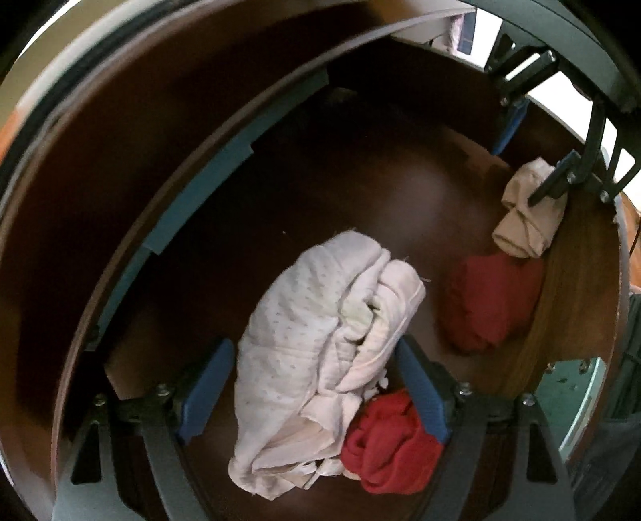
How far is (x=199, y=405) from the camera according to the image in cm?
7.2

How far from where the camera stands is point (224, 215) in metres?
0.163

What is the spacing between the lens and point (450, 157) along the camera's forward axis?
0.493 ft

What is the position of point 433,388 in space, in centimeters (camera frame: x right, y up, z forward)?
(3.9, -3.7, 6.9)

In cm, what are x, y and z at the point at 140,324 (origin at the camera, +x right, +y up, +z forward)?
(-13.2, -3.6, 14.8)

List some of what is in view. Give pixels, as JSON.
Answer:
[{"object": "dark brown drawer", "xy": [581, 281]}, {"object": "cream underwear", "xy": [525, 217]}]

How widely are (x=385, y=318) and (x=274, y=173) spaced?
0.134m

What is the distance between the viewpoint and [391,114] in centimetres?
17.2

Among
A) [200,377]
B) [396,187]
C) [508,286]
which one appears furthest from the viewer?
[396,187]

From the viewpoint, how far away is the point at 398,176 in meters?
0.151

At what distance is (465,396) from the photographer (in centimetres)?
6.3

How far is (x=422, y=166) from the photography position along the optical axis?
5.93 inches

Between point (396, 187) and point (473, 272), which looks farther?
point (396, 187)

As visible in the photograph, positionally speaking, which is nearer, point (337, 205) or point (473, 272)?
point (473, 272)

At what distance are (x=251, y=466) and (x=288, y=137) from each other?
0.217 metres

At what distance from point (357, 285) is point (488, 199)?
5.15 inches

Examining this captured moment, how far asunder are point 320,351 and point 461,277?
9.3 centimetres

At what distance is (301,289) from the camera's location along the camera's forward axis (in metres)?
0.090
